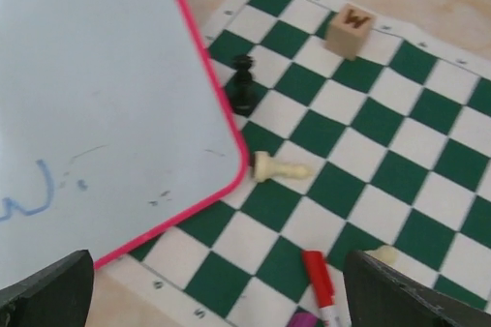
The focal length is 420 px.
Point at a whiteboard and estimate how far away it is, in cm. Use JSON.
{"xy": [29, 135], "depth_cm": 24.8}
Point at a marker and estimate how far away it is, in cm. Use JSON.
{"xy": [303, 322], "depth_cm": 27.8}
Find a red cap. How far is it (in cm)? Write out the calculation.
Location: (311, 256)
Endpoints: (310, 250), (328, 305)
Span in the image = sqrt((328 - 310)**2 + (305 - 250)**2) = 58 px
True span ~ 3.9 cm
Depth = focal length * true span / span in the image = 420 * 3.9 / 58 = 28.2 cm
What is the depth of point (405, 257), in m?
0.304
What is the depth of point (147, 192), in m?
0.286
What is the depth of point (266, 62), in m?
0.377
